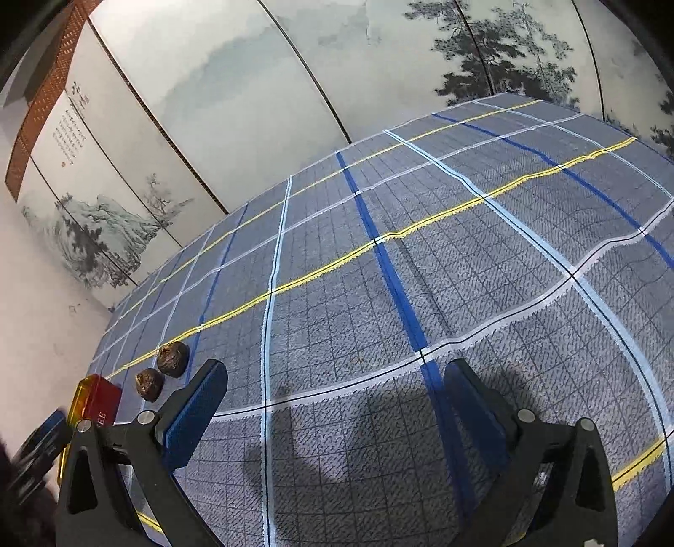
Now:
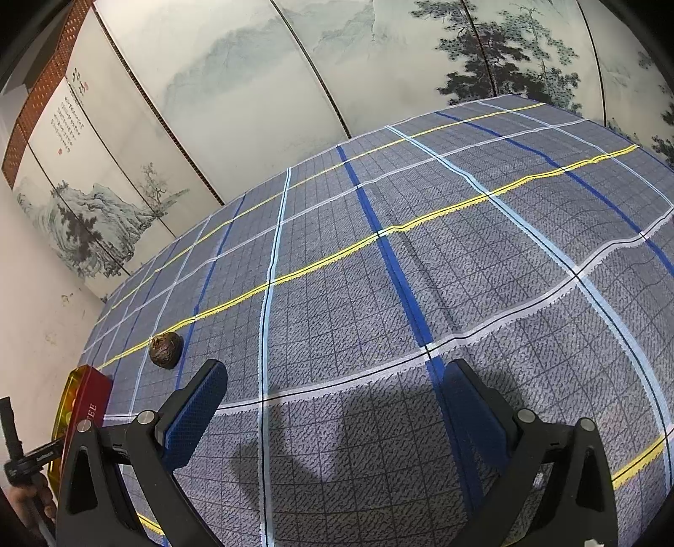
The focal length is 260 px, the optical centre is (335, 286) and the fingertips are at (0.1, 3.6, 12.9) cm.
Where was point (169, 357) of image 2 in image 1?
[176, 366]
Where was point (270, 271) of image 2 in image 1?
[271, 280]
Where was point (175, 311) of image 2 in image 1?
[181, 320]
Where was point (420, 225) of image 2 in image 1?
[416, 231]
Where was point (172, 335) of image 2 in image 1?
[178, 344]
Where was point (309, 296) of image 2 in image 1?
[309, 304]
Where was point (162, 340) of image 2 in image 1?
[169, 349]
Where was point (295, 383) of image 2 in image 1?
[295, 389]
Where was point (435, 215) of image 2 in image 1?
[431, 220]
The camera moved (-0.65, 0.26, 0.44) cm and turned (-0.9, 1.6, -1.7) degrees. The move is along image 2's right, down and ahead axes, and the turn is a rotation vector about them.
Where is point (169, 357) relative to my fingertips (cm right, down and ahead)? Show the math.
Same point in image 1: (176, 366)
Lens distortion: too large to triangulate
Estimated depth ≈ 20.9 cm
Right of the camera ≈ -16.2 cm
Down from the camera ≈ 7.0 cm
Offset = (right, down, depth) − fingertips = (-16.2, 7.0, 20.9) − (0.1, 3.6, 12.9) = (-16.3, 3.4, 8.0) cm
Between the fingers? no
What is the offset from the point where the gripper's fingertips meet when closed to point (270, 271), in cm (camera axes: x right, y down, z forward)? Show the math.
Same point in image 1: (271, 280)
Lens distortion: small
With the camera's turn undone = (271, 280) rotated by (0.9, -1.6, 1.7) degrees = (263, 274)
Parallax in x = 263 − 270 = -7 px, too small to triangulate
Estimated depth ≈ 24.3 cm
Right of the camera = (x − centre x) × depth / focal length = (270 − 335) × 24.3 / 260 = -6.1 cm
Down from the camera = (y − centre y) × depth / focal length = (271 − 286) × 24.3 / 260 = -1.4 cm
Offset = (right, down, depth) − fingertips = (-6.1, -1.4, 24.3) − (0.1, 3.6, 12.9) = (-6.2, -5.0, 11.4) cm
Between the fingers? no
